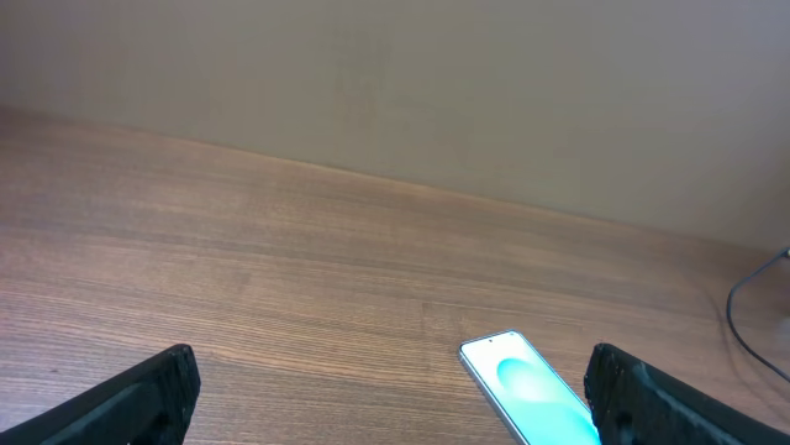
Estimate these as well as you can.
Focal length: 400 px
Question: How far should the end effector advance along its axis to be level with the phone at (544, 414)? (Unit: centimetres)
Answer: approximately 13.2 cm

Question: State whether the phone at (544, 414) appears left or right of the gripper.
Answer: right

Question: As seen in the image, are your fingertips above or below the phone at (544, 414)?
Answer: above

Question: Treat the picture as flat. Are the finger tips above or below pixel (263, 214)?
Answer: below

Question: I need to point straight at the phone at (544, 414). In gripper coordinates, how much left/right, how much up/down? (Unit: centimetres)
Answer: right: 11.1 cm, down: 18.5 cm

